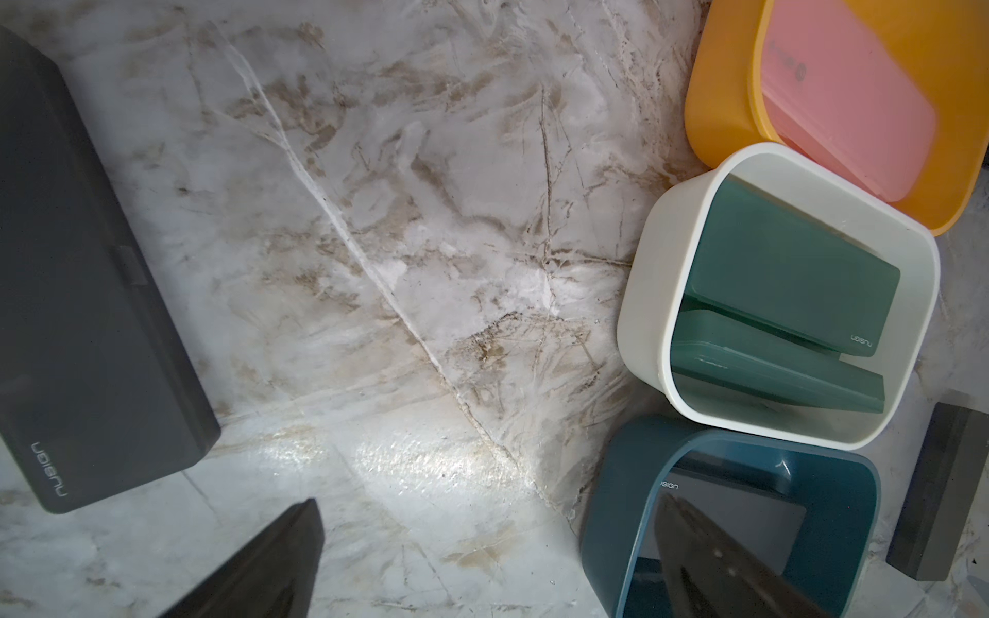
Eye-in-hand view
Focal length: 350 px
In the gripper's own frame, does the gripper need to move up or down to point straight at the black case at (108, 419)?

down

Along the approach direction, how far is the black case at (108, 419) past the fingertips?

about 65mm

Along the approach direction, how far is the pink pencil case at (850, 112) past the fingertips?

about 221mm

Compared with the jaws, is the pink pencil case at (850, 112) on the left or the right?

right

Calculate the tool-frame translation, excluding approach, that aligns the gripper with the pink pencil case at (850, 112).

right 257mm, up 101mm

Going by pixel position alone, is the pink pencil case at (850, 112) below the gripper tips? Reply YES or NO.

NO

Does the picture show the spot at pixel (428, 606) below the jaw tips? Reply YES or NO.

YES

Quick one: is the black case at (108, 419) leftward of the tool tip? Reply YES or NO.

YES

